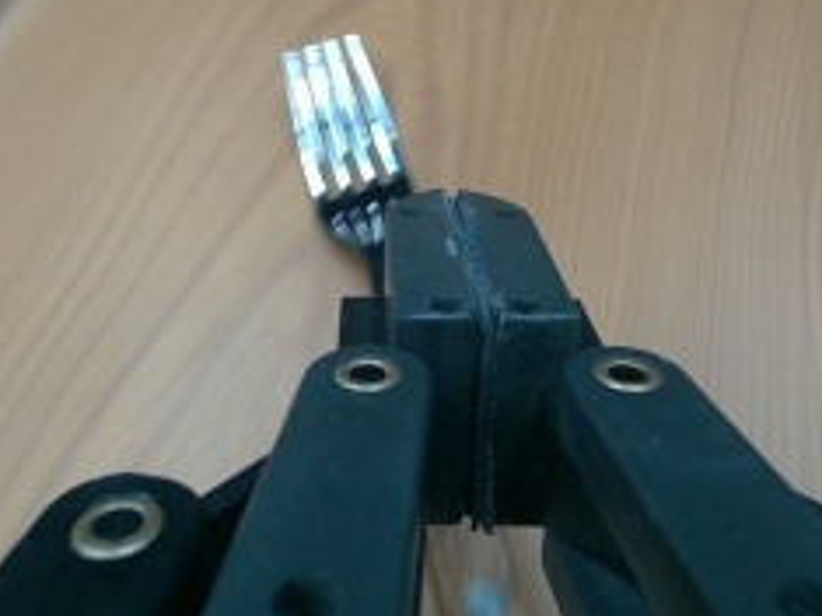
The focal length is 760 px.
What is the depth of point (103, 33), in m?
0.237
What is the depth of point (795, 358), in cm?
14.6
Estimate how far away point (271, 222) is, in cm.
18.4
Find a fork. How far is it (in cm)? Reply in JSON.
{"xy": [344, 131], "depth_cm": 18.6}
